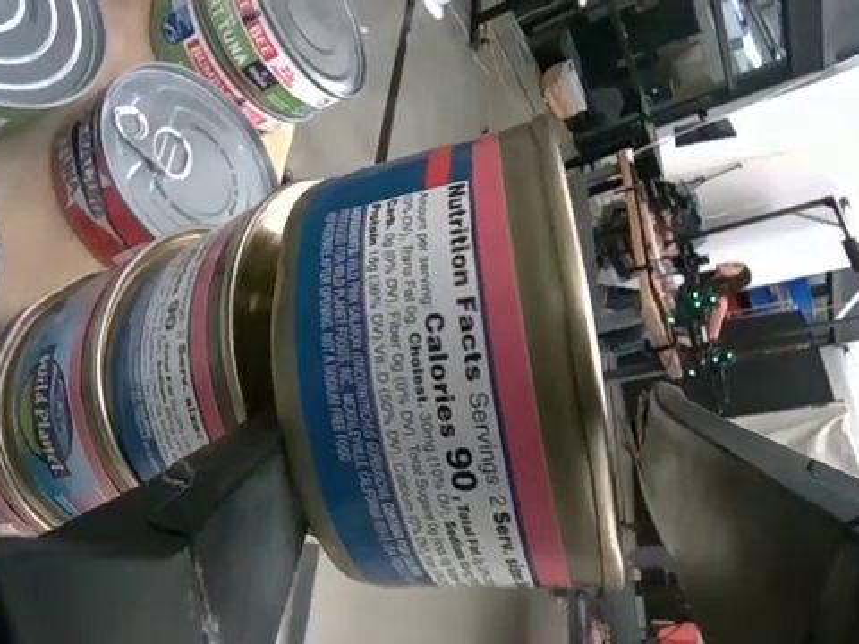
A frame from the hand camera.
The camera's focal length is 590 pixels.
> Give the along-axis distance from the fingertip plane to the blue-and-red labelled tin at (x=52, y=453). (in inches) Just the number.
0.7
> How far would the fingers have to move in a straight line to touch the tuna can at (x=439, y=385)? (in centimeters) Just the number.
2.8
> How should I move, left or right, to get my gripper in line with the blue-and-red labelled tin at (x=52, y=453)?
left
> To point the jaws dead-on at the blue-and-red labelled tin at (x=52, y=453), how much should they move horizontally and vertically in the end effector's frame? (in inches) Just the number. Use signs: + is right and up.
-3.9, -0.8
